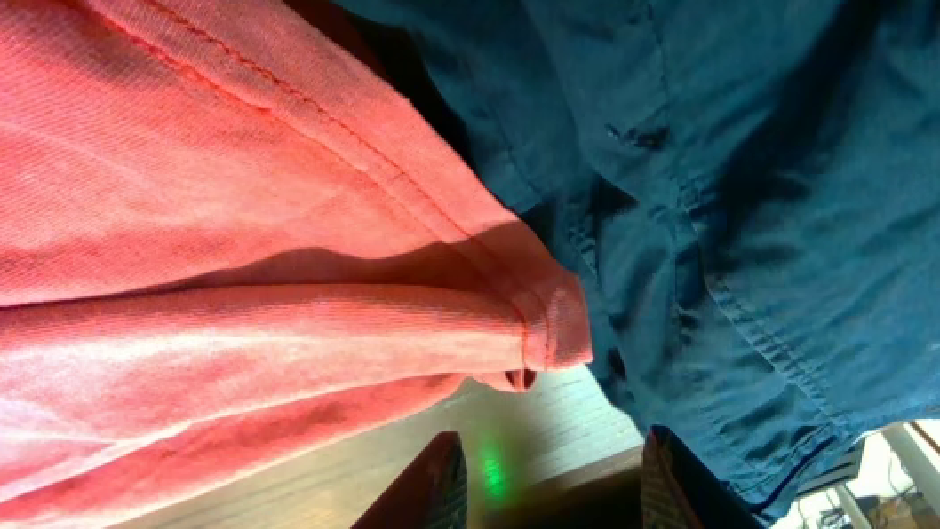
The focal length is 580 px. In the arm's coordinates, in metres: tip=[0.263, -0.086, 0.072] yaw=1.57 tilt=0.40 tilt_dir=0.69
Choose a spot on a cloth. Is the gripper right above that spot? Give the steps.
Cloth: at (265, 272)
Where the gripper would land: (480, 225)
Offset right in the image ≈ -0.054 m
Offset up in the image ≈ -0.009 m
Image right, in the arm's axes = (cos(yaw), sin(yaw)) = (cos(1.57), sin(1.57)) = (0.001, 1.000)
Image up, in the arm's axes = (-sin(yaw), cos(yaw)) = (-1.000, 0.001)
Move = offset right × image right + offset up × image up = -0.054 × (0.001, 1.000) + (-0.009) × (-1.000, 0.001) = (0.009, -0.054) m
Target = tip + move = (0.263, -0.086) + (0.009, -0.054) = (0.272, -0.140) m
Distance to move = √(0.009² + (-0.054)²) = 0.055 m
Lined up (within 0.02 m)? 0.055 ≥ 0.02, so no
